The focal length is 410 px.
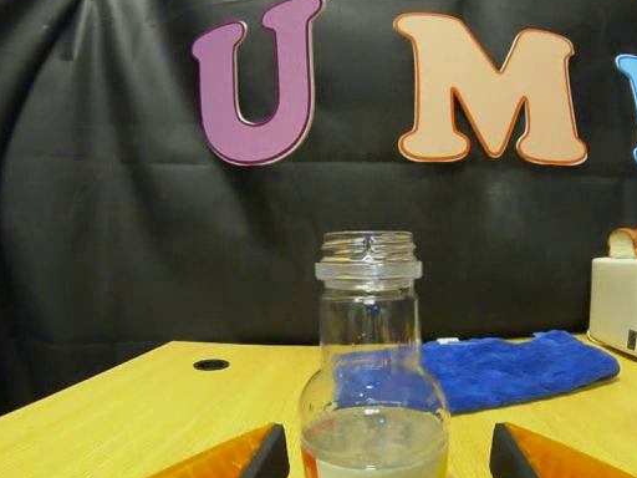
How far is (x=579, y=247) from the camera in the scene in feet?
1.899

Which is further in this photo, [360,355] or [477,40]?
[477,40]

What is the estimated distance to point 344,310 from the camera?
5.19 inches

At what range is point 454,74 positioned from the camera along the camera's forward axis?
23.42 inches

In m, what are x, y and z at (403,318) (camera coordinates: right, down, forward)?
(0.029, 0.031, 0.131)

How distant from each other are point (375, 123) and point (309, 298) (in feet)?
1.089

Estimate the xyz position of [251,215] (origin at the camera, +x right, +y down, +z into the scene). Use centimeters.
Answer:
(-10.8, -4.2, 63.5)

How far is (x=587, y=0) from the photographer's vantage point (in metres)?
0.577

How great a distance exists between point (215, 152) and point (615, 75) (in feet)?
2.562

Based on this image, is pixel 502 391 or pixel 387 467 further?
pixel 502 391

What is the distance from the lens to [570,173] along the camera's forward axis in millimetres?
583

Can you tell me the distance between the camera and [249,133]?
24.66 inches

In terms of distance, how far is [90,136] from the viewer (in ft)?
2.130

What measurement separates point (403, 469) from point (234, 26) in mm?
774

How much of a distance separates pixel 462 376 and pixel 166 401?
0.338m

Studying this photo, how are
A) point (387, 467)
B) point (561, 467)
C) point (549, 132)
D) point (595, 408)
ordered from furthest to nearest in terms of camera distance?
point (549, 132) → point (595, 408) → point (387, 467) → point (561, 467)

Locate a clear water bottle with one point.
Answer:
[372, 449]

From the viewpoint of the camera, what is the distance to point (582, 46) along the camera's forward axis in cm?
57.7
